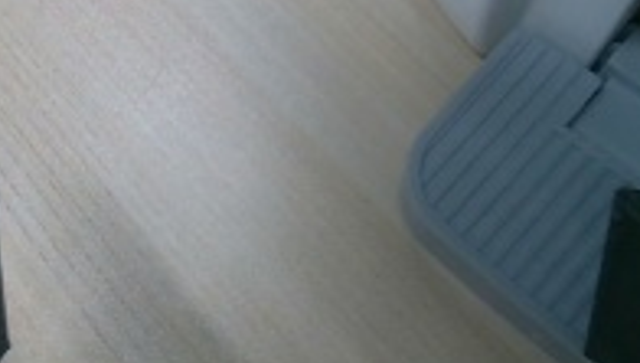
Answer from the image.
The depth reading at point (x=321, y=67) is fourteen centimetres.
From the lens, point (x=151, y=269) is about twelve centimetres away.
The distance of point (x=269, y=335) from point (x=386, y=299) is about two centimetres.
